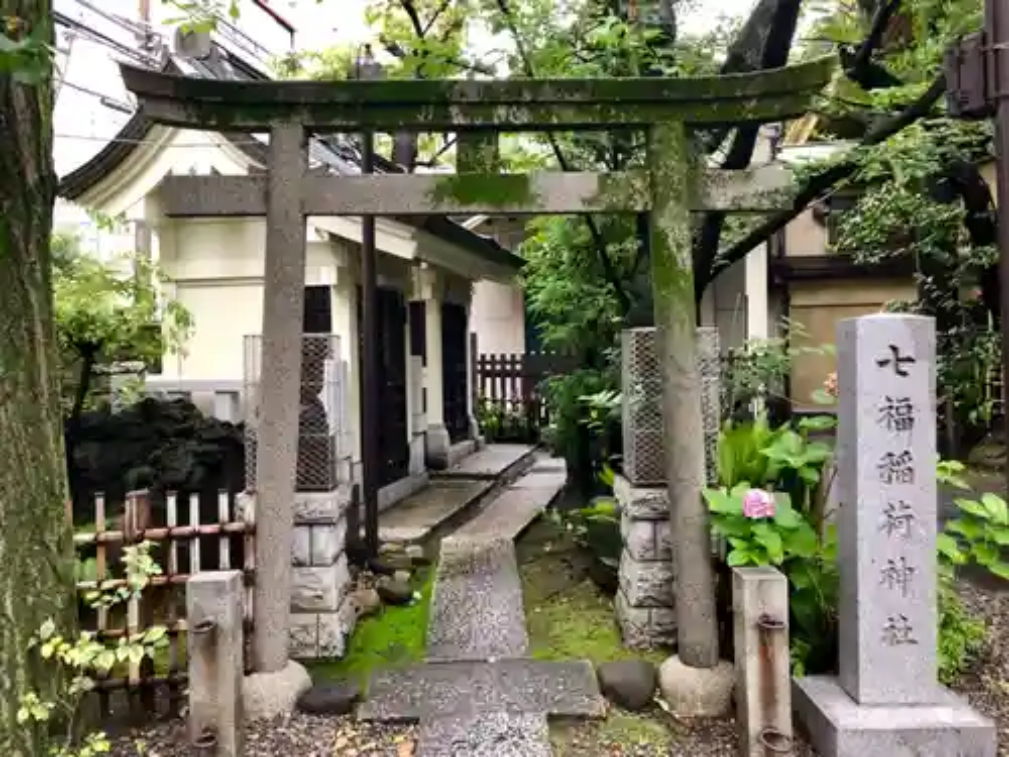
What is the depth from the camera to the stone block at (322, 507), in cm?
497.7
